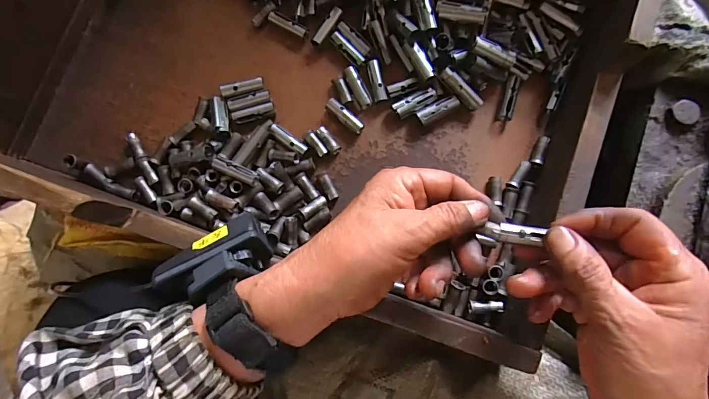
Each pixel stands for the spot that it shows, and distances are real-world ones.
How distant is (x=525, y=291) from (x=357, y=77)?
213 mm

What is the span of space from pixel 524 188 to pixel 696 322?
154 mm

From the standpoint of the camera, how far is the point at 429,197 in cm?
24.6

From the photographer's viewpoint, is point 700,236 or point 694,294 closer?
point 694,294

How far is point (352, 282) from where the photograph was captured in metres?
0.214

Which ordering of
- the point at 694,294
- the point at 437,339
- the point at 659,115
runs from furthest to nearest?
the point at 659,115 > the point at 437,339 > the point at 694,294

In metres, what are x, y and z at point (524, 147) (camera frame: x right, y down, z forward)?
(0.144, -0.044, 0.332)

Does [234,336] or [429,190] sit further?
[429,190]

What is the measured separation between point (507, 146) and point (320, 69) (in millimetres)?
174

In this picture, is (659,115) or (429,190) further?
(659,115)

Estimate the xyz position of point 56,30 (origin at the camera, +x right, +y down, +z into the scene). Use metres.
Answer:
(-0.252, -0.143, 0.331)

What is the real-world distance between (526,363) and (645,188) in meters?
0.159

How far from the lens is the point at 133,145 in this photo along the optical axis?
33.6 cm

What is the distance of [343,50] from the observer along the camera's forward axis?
34.0 cm

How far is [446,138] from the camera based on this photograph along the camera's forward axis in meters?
0.337

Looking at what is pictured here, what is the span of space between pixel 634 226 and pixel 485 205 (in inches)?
3.07

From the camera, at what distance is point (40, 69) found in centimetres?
33.0

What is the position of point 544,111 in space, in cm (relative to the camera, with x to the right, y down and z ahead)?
(16.2, -7.5, 33.4)

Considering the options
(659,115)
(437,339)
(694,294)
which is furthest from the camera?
(659,115)

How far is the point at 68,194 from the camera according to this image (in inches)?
9.86

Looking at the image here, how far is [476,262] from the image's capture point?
0.230 metres

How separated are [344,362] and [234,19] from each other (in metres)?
0.313

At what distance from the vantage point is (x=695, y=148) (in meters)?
0.290
